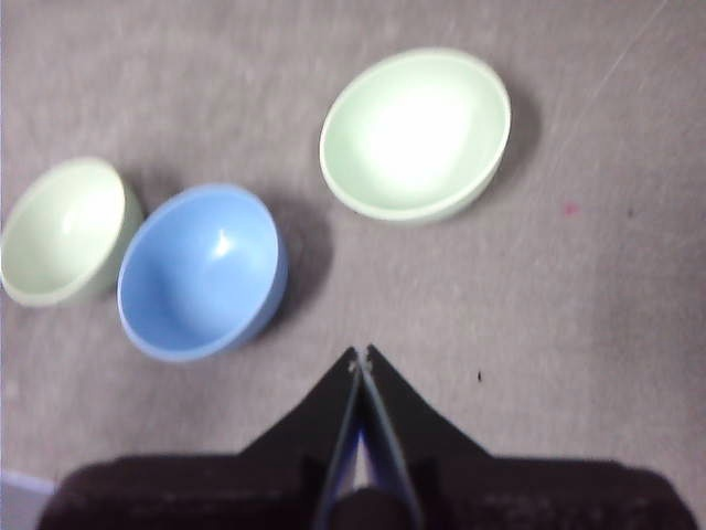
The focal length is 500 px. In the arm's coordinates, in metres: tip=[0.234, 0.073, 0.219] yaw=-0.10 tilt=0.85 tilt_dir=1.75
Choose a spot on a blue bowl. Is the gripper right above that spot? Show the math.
Blue bowl: pixel (202, 271)
Going straight down, the gripper lands at: (458, 441)
Error right in the picture ~ -0.209 m
Error up in the picture ~ 0.142 m
Picture right, in the arm's axes = (cos(yaw), sin(yaw)) = (cos(-0.10), sin(-0.10)) = (0.995, -0.100)
Picture up, in the arm's axes = (-sin(yaw), cos(yaw)) = (0.100, 0.995)
Move = error right * picture right + error up * picture up = -0.209 * (0.995, -0.100) + 0.142 * (0.100, 0.995) = (-0.194, 0.162) m
Target = tip + move = (0.234, 0.073) + (-0.194, 0.162) = (0.040, 0.235) m
Length of the move = sqrt((-0.194)**2 + 0.162**2) = 0.253 m
Lined up (within 0.02 m)? 0.253 >= 0.02, so no
